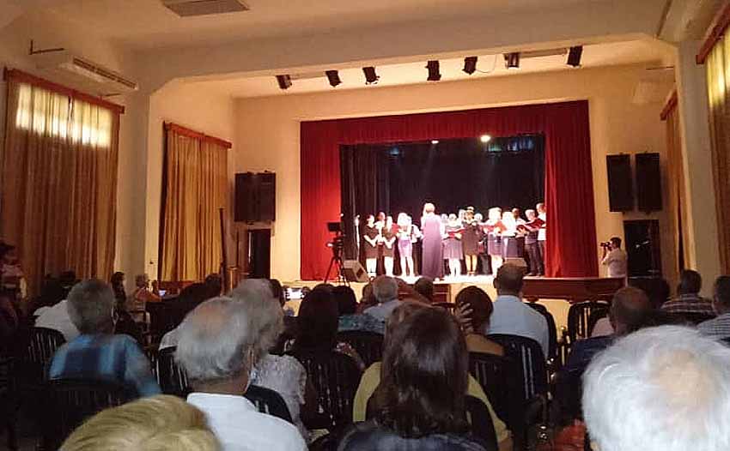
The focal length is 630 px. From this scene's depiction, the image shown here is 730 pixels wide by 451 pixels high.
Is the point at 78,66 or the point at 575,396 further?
the point at 78,66

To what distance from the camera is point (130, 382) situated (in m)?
2.65

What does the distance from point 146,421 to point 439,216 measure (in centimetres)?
1183

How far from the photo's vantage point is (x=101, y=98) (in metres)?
8.95

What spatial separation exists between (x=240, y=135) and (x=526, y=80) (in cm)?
565

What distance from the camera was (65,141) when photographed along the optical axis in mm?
8266

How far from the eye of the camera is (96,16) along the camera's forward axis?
8250 mm

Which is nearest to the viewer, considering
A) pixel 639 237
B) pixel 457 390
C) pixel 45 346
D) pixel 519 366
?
pixel 457 390

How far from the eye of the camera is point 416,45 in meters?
8.45

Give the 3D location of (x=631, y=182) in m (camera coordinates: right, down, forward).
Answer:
(4.49, -0.73, 10.57)

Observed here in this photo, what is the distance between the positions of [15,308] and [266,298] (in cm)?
451

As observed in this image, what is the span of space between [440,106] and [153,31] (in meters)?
5.31

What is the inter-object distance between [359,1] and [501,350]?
5841 mm

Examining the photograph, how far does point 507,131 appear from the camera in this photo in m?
11.6

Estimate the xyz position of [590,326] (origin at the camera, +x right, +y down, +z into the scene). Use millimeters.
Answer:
(1690, 756, 4707)

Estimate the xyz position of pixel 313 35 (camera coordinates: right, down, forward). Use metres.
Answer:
(-0.73, -2.66, 8.77)

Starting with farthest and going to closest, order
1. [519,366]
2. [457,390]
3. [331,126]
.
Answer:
[331,126] > [519,366] > [457,390]

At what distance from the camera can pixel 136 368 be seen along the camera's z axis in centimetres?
270

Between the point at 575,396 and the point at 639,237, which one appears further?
the point at 639,237

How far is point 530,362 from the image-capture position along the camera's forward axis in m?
3.29

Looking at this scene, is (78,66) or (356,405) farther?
(78,66)

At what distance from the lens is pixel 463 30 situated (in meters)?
8.31

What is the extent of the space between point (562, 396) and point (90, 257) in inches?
292
